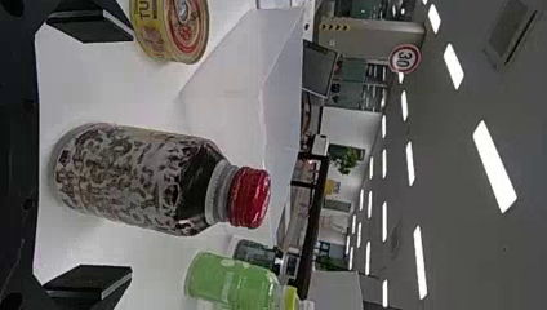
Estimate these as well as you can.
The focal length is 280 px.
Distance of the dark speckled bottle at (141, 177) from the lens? 16.0 centimeters
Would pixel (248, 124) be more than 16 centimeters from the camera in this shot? Yes
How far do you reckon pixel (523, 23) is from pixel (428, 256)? 344.9 centimeters
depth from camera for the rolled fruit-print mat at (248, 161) Rolled fruit-print mat not found
